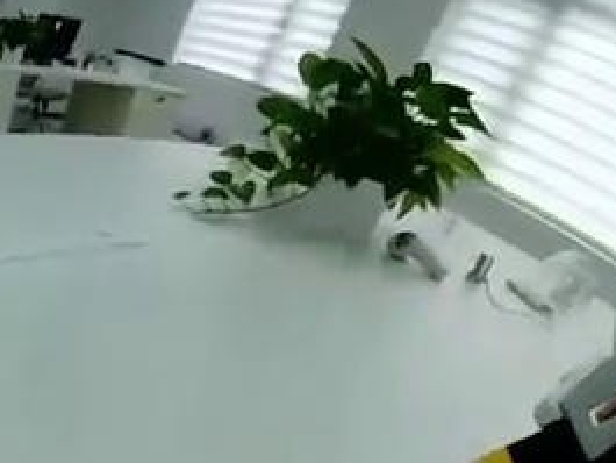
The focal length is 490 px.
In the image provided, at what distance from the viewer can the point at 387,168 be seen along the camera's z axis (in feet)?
2.70

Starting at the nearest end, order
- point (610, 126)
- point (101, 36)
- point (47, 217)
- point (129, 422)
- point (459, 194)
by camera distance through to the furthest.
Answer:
point (129, 422) → point (47, 217) → point (610, 126) → point (459, 194) → point (101, 36)

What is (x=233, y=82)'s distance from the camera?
11.907 feet

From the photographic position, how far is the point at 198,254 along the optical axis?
2.020 ft

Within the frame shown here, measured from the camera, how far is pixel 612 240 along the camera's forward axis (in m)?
2.02

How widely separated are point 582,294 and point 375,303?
0.95m

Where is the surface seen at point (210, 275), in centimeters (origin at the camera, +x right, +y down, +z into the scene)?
(-11.4, 4.8, 56.9)

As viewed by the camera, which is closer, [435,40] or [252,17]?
[435,40]

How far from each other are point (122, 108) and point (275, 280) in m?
3.03

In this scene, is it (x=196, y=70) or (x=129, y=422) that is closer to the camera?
(x=129, y=422)

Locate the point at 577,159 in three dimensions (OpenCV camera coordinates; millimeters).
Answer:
(1273, -422, 2145)

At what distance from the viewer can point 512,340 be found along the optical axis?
2.426ft

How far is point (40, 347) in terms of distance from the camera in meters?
0.34

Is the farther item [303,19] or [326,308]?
[303,19]

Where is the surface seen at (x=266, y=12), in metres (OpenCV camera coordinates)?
(-0.363, -1.689, 3.503)

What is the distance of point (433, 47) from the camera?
2.63 metres

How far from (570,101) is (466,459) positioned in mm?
2303

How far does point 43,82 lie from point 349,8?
2.89 meters

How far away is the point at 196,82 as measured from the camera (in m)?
3.88

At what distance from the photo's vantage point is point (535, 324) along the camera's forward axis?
907 millimetres

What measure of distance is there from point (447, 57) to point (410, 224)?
1662 millimetres

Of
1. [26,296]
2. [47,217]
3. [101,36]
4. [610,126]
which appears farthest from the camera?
[101,36]

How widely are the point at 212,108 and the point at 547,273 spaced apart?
9.945 ft
